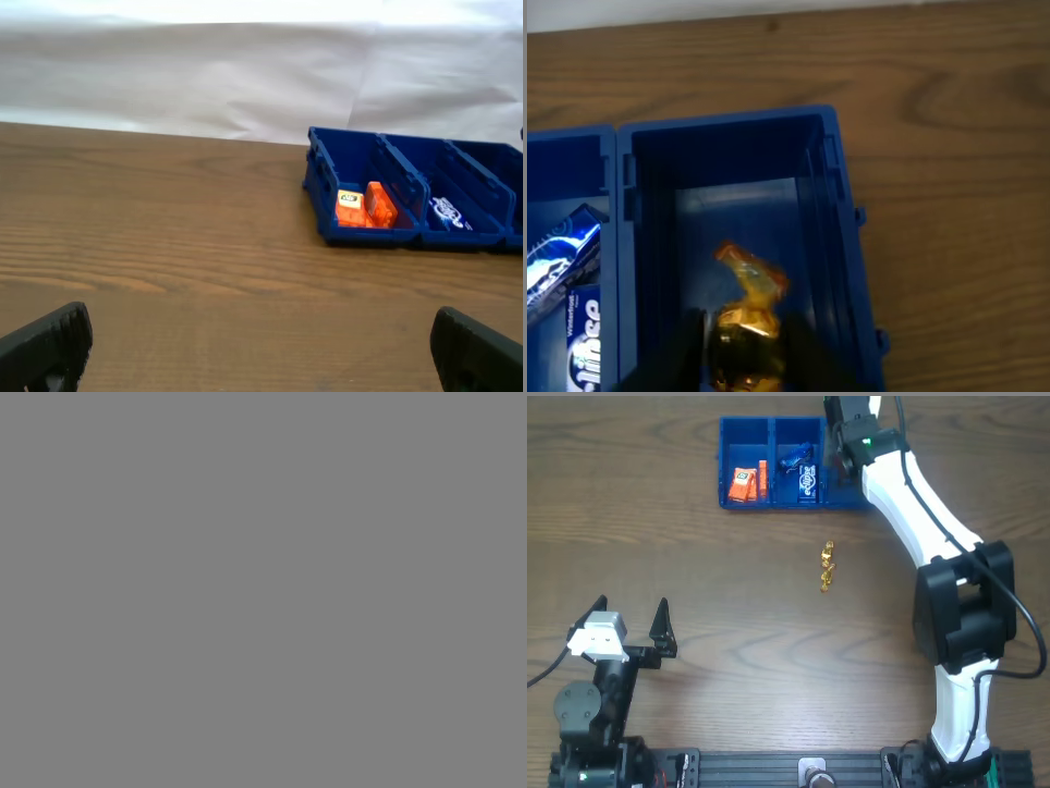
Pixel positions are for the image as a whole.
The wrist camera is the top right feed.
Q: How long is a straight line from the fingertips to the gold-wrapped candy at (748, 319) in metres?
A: 0.015 m
